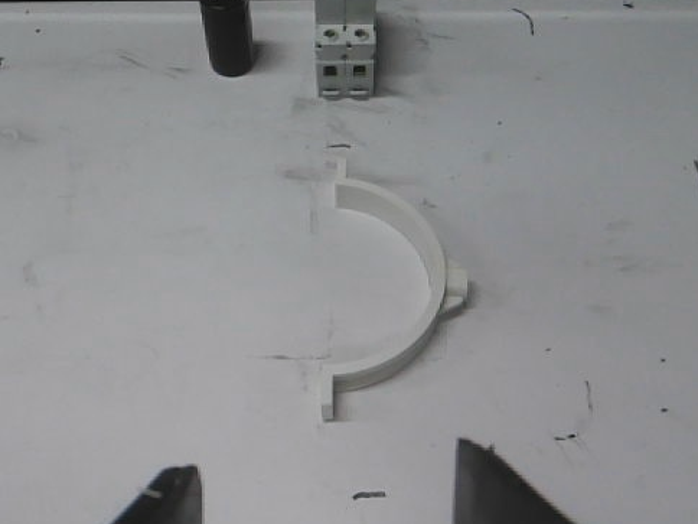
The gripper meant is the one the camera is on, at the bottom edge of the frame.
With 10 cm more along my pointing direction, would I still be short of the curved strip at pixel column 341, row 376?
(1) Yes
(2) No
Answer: 1
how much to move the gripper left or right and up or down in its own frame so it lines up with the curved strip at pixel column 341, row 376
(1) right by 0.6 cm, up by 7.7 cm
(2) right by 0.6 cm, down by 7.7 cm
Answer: 2
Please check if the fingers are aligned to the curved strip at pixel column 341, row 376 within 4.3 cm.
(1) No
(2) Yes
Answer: 1
